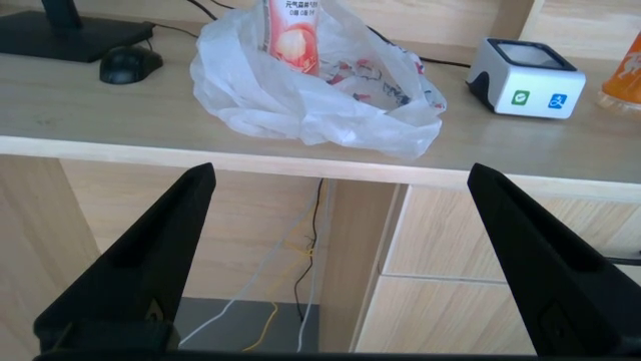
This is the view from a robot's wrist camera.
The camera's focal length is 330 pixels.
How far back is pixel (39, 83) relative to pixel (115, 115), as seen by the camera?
1.9 in
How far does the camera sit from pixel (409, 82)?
14.3 in
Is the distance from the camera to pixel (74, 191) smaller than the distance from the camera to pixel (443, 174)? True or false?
false
